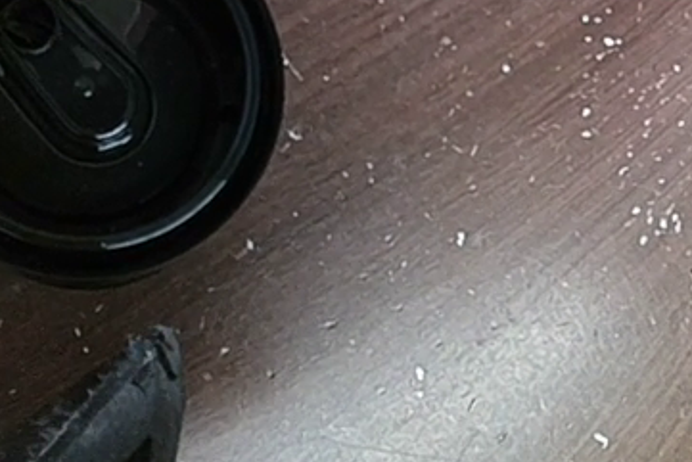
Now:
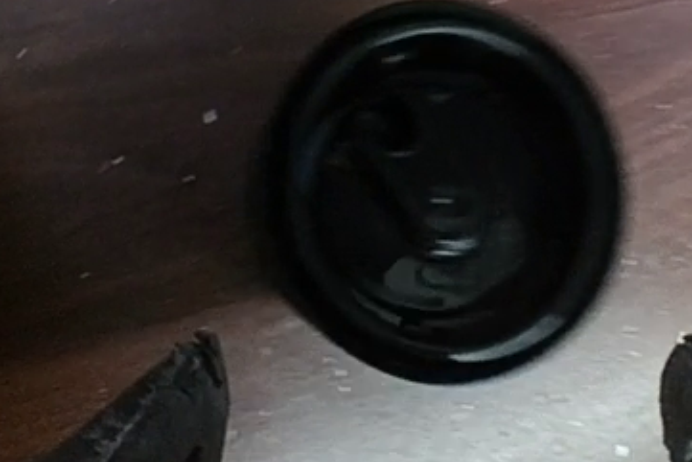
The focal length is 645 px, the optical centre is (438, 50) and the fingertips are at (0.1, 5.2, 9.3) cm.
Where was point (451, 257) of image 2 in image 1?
[112, 150]
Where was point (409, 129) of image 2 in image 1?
[51, 28]
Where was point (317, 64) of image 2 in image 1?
out of view
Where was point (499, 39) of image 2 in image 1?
out of view
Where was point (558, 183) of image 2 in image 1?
[212, 55]
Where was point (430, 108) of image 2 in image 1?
[71, 4]
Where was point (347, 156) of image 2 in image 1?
out of view
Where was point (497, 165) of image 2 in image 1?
[150, 50]
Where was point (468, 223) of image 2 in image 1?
[125, 111]
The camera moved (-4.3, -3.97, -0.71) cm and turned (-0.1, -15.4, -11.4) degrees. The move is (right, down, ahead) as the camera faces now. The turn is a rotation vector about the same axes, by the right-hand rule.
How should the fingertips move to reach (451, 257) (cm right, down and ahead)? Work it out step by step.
Match in image 1: (112, 150)
Lens distortion: too large to triangulate
Depth ≈ 15.4 cm
Right of the camera ≈ 0.3 cm
Down from the camera ≈ 5.1 cm
From the fingertips = (right, down, depth) - fingertips = (0.3, 5.1, 15.4) - (0.1, 5.2, 9.3) = (0.2, -0.1, 6.1) cm
Between the fingers? no
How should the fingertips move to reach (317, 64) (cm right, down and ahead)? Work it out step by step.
Match in image 1: out of view, so can't triangulate
Depth ≈ 14.0 cm
Right of the camera = (x - centre x) × depth / focal length = (317 - 438) × 14.0 / 645 = -2.6 cm
Down from the camera = (y - centre y) × depth / focal length = (64 - 50) × 14.0 / 645 = 0.3 cm
From the fingertips = (right, down, depth) - fingertips = (-2.6, 0.3, 14.0) - (0.1, 5.2, 9.3) = (-2.7, -4.9, 4.7) cm
Between the fingers? no
